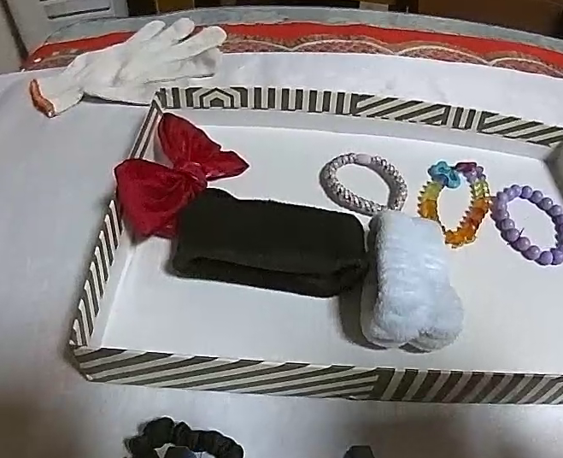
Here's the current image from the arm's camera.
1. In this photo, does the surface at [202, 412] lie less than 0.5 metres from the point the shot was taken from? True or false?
True
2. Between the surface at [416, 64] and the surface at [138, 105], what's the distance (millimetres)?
273
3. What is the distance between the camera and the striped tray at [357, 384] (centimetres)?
23.8
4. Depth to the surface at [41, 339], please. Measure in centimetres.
27.3
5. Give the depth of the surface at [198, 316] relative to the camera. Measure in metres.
0.285
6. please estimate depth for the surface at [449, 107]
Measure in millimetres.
382
